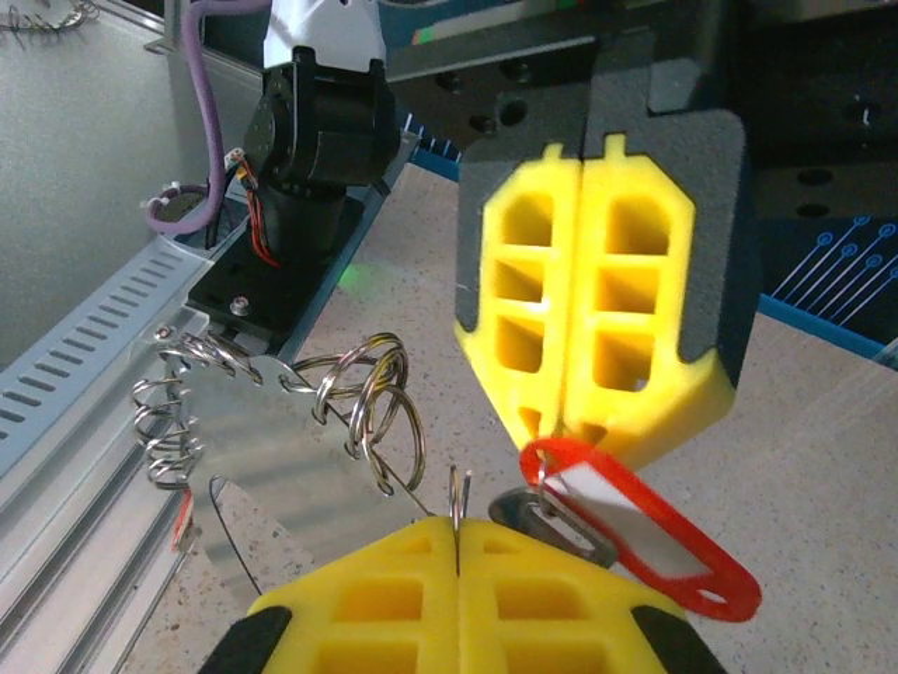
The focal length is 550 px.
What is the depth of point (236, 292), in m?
0.372
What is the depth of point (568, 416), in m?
0.102
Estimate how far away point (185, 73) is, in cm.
58.6
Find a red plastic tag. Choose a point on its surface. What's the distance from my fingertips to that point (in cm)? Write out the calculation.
Where the fingertips would meet: at (459, 546), depth ≈ 9.3 cm
Red plastic tag: at (662, 548), depth ≈ 9.2 cm
Ahead = object depth - fingertip depth = 9.2 - 9.3 = -0.1 cm
Right of the fingertips ≈ 3.4 cm
Down from the fingertips ≈ 0.0 cm
Distance = √(ahead² + right² + down²) = √((-0.1)² + 3.4² + 0.0²) = 3.4 cm
